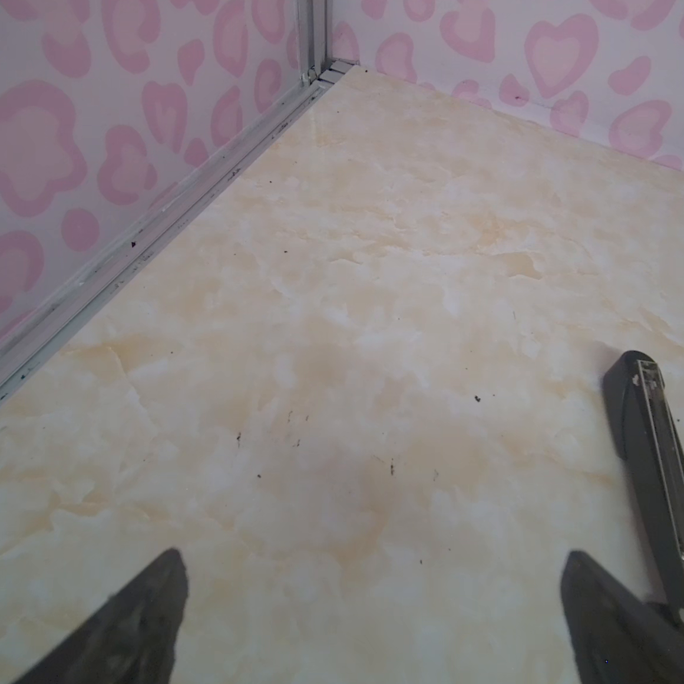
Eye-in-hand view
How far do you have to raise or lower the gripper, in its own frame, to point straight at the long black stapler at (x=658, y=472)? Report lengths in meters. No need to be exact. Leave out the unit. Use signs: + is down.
0.07

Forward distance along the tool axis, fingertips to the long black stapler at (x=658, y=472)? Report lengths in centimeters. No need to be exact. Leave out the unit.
11

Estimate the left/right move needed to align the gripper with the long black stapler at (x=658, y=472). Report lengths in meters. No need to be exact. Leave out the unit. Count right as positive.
0.17

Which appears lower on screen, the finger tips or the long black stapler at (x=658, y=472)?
the finger tips

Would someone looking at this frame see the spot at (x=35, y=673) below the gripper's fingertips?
yes

